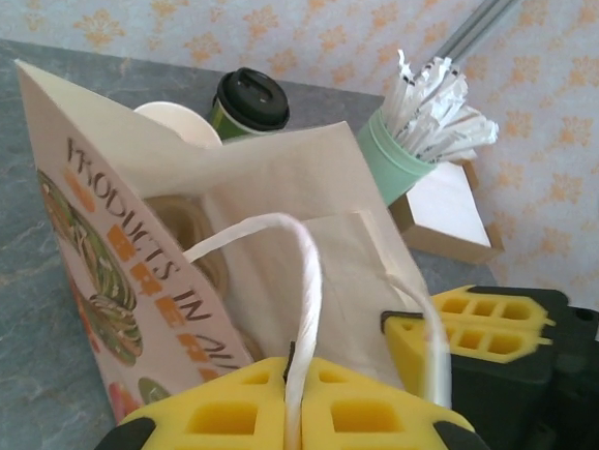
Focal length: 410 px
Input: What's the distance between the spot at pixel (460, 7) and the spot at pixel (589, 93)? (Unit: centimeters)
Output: approximately 26.4 cm
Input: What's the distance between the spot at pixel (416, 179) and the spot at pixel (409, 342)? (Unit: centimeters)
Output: approximately 39.1 cm
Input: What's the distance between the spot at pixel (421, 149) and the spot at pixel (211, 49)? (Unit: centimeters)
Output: approximately 34.7 cm
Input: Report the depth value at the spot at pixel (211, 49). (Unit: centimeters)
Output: approximately 60.2 cm
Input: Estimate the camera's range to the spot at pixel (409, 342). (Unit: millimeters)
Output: approximately 168 mm
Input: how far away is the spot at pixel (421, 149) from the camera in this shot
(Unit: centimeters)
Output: approximately 48.3 cm
